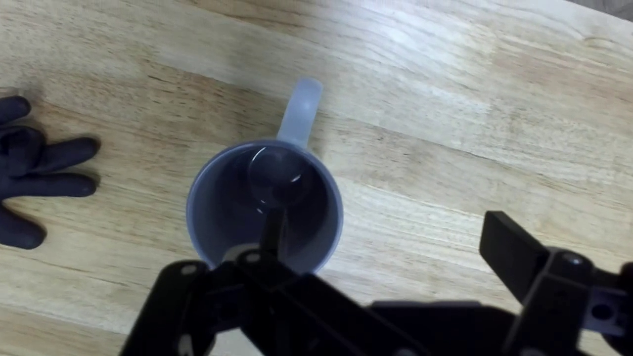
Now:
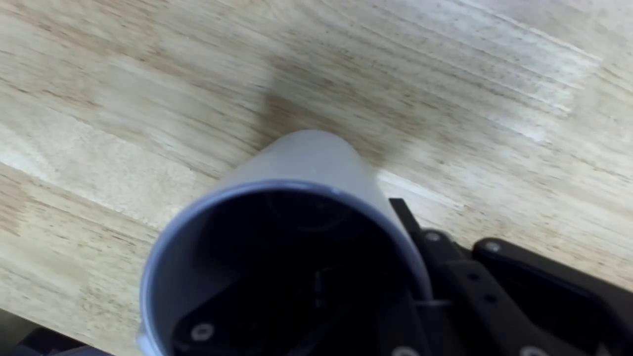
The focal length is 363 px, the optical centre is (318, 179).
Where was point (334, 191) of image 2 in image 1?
moved
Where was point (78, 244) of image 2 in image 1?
out of view
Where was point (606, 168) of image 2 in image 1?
hidden
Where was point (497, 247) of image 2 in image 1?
on the gripper
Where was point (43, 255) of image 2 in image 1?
out of view
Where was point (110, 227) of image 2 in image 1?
out of view
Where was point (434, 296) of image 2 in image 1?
on the gripper
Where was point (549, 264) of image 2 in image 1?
on the gripper
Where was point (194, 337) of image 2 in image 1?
on the gripper
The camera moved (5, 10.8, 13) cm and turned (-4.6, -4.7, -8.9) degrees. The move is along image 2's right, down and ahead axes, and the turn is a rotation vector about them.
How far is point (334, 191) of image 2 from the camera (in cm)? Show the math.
In image 1: it moved, so can't triangulate
Estimated depth ~ 9.4 cm
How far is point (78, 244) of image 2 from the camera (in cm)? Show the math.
In image 1: out of view, so can't triangulate
Estimated depth ~ 25.8 cm
